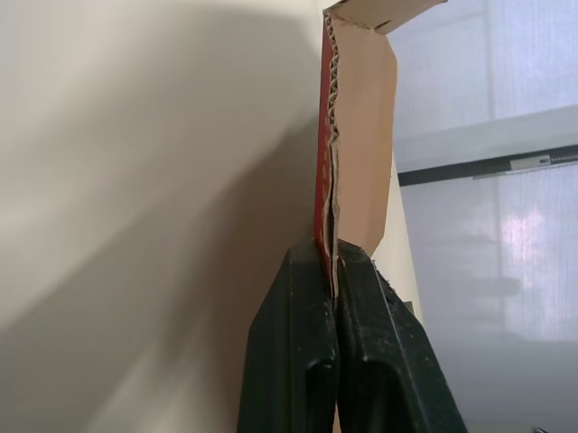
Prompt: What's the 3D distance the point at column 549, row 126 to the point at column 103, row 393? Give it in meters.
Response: The real-world distance between the point at column 549, row 126 and the point at column 103, row 393 is approximately 0.984 m.

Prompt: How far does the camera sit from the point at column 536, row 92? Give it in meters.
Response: The point at column 536, row 92 lies at roughly 0.780 m from the camera.

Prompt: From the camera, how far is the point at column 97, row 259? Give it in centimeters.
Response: From the viewpoint of this photo, the point at column 97, row 259 is 9.1 cm away.

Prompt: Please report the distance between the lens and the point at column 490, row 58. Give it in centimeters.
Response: The range from the camera to the point at column 490, row 58 is 77.4 cm.

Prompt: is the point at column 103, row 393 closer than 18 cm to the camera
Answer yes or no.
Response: yes

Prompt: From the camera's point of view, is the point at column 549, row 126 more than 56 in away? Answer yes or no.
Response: no

